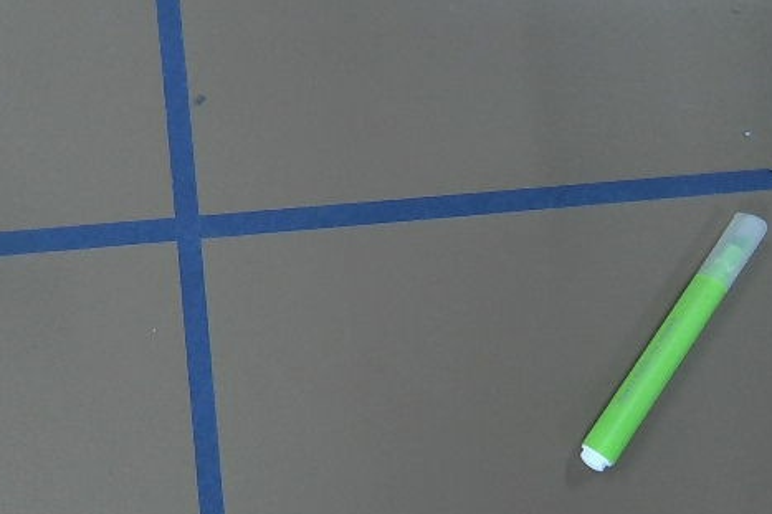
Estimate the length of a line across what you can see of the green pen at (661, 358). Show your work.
True span ≈ 13.5 cm
Opposite edges: (589, 467), (756, 217)
Span in pixels = sqrt((756 - 589)^2 + (467 - 217)^2) = 301 px
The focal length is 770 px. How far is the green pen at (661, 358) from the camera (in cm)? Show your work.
Distance = focal length * true span / span in pixels = 770 * 13.5 / 301 = 34.5 cm
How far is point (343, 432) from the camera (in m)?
0.333
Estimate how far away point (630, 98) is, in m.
0.352
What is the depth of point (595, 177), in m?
0.349
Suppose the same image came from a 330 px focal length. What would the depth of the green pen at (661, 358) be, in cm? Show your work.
Distance = focal length * true span / span in pixels = 330 * 13.5 / 301 = 14.8 cm
